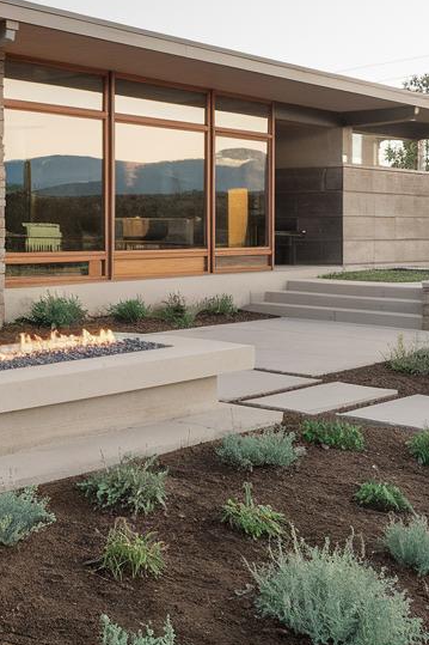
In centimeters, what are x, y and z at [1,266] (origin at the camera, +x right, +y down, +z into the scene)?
(-232, -61, 913)

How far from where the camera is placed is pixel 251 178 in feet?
45.2

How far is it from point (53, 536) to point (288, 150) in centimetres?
1275

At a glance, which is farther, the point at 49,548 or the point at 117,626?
the point at 49,548

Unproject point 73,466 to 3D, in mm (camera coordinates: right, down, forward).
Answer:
(-726, 715, 4462)

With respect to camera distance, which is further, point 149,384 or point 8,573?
point 149,384

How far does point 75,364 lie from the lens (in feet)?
16.3

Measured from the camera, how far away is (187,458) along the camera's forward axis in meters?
4.96

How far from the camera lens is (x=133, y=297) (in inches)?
446

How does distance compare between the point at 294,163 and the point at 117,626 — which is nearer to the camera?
the point at 117,626

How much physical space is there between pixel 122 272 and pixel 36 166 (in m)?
2.13

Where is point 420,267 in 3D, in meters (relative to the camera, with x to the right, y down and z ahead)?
(3.78, -1.07, 16.10)

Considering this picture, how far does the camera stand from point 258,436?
5202mm

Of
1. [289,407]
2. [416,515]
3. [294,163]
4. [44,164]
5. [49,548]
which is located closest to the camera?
[49,548]

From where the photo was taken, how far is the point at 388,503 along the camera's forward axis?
439cm

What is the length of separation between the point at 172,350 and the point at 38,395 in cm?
131

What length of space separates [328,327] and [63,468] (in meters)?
7.36

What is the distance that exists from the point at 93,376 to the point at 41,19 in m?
4.70

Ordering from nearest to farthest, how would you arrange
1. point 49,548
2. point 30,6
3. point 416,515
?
1. point 49,548
2. point 416,515
3. point 30,6

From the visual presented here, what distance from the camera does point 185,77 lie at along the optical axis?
38.1ft

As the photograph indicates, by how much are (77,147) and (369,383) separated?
16.6 ft

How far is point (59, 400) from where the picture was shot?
4.69 m

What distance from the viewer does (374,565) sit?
3.71 m
